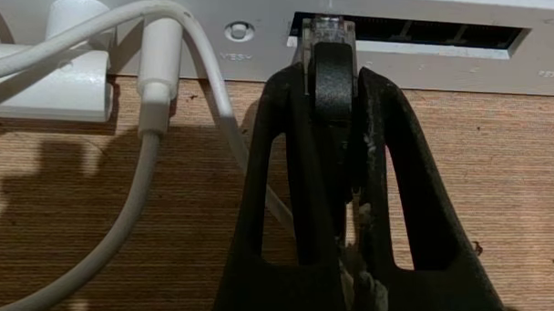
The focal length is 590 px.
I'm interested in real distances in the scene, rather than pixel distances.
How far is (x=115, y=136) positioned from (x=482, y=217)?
0.089 m

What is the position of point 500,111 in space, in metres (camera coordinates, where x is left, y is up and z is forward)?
(-0.060, 0.012, 0.158)

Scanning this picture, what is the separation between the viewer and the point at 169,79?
11.7cm

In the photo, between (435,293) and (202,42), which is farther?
(202,42)

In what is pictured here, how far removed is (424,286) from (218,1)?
74 millimetres

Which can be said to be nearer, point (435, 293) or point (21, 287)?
point (435, 293)

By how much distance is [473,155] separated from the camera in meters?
0.151

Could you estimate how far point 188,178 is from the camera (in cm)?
13.3

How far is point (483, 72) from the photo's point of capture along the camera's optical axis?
0.492 ft

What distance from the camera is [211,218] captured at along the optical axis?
5.11 inches

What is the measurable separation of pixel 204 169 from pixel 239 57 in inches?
1.10

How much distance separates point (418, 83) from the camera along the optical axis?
15.4 centimetres

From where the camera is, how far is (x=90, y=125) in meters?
0.136

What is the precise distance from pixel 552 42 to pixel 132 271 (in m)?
0.110

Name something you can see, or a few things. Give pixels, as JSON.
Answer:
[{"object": "thin black ethernet cable", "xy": [332, 78]}]

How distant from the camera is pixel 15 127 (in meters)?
0.133

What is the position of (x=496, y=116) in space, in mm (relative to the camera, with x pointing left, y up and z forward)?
(-59, 10, 157)

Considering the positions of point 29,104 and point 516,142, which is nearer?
point 29,104
